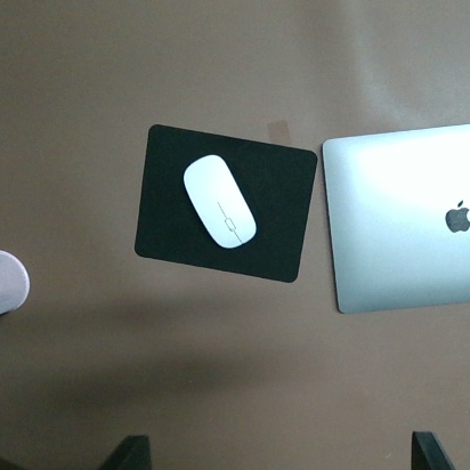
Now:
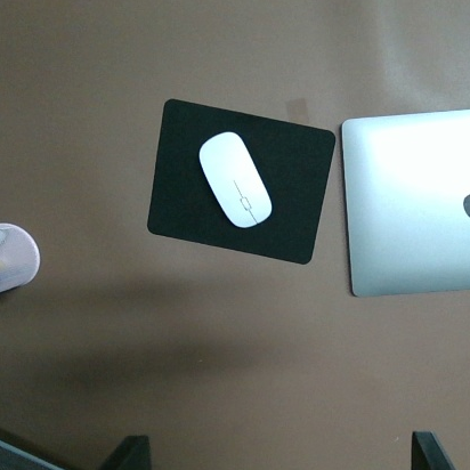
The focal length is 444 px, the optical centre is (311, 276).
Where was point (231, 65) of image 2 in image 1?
[212, 90]
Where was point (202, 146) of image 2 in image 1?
[186, 169]
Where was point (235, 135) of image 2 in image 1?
[218, 157]
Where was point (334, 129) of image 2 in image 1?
[316, 149]
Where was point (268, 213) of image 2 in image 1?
[253, 233]
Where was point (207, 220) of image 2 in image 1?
[192, 242]
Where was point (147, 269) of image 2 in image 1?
[135, 292]
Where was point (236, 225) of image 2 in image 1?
[222, 246]
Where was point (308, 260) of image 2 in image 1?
[294, 278]
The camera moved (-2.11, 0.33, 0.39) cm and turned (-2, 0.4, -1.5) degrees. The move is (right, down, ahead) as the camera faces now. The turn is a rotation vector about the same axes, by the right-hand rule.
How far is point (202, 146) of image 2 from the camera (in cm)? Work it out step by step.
Same point in image 1: (186, 169)
Lens distortion: small
Without the rotation = (186, 169) rotated by (2, -0.4, 1.5) degrees = (185, 149)
Disparity in x = 185 − 202 = -17 px
Pixels from centre = 185 − 311 = -126 px
Depth = (focal length × move right − pixels from centre × move ahead) / disparity = (444 × (-2.11) − (-126) × 0.39) / (-17) = (-936.84 − (-49.14)) / (-17) = -887.7 / (-17) = 52.2 cm
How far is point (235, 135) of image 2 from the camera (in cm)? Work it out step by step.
Same point in image 1: (218, 157)
Lens distortion: small
Without the rotation = (218, 157) rotated by (2, -0.4, 1.5) degrees = (217, 138)
Disparity in x = 217 − 235 = -18 px
Pixels from centre = 217 − 311 = -94 px
Depth = (focal length × move right − pixels from centre × move ahead) / disparity = (444 × (-2.11) − (-94) × 0.39) / (-18) = (-936.84 − (-36.66)) / (-18) = -900.18 / (-18) = 50.0 cm
